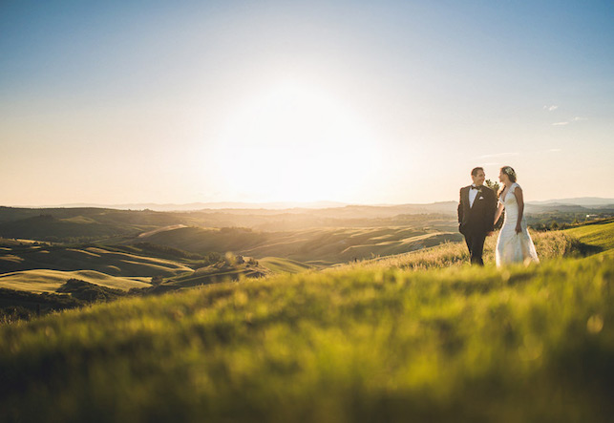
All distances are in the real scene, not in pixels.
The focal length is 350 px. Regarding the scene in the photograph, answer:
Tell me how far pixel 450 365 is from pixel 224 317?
204cm

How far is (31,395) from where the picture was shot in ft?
6.75

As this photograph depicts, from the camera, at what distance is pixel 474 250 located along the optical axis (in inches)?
419

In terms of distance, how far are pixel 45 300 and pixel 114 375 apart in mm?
54889

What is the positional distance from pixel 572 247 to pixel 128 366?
1715 cm

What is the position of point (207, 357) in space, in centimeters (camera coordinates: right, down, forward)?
(-58, 85, 202)

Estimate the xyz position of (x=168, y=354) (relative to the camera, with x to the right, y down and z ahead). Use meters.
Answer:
(-0.90, 0.93, 2.27)

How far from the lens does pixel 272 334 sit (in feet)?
7.20

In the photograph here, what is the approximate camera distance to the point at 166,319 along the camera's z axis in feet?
10.5

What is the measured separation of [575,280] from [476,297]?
113cm

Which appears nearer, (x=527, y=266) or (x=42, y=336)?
(x=42, y=336)

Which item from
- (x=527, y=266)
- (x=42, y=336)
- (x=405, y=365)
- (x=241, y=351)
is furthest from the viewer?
(x=527, y=266)

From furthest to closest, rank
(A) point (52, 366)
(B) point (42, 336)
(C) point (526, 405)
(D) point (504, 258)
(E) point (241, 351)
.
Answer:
(D) point (504, 258) → (B) point (42, 336) → (A) point (52, 366) → (E) point (241, 351) → (C) point (526, 405)

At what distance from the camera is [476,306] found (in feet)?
8.31

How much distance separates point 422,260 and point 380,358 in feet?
49.0

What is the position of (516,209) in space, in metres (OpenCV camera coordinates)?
(5.80, -0.05, 9.63)

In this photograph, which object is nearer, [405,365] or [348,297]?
[405,365]

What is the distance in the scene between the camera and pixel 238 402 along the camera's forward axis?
1.50m

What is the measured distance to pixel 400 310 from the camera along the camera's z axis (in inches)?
107

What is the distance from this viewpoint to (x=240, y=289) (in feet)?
15.0

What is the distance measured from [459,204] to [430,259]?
5077mm

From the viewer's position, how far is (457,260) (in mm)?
15531
